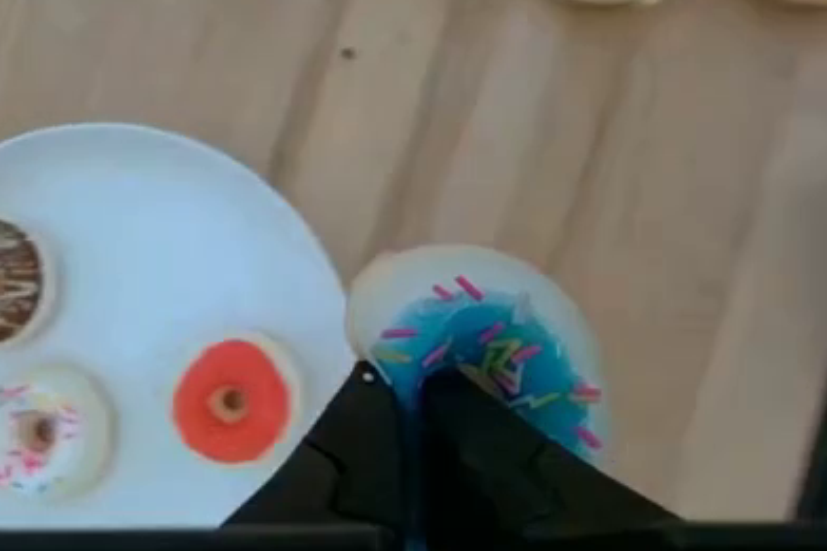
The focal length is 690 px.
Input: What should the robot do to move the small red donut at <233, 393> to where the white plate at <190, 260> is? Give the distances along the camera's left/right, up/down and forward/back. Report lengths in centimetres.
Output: 1.9 to the left, 4.7 up, 2.1 forward
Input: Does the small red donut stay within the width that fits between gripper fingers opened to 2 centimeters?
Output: No
